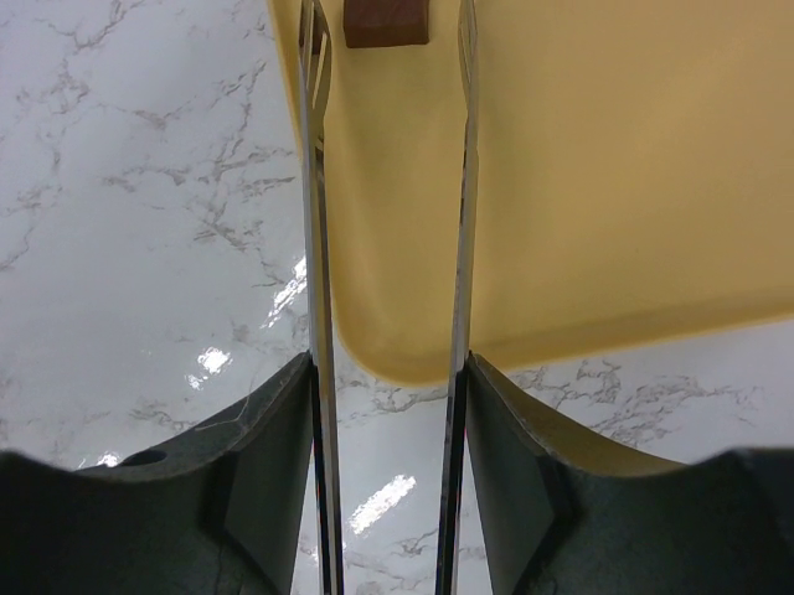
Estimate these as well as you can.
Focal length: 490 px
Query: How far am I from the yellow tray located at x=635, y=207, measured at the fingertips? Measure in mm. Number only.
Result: 130
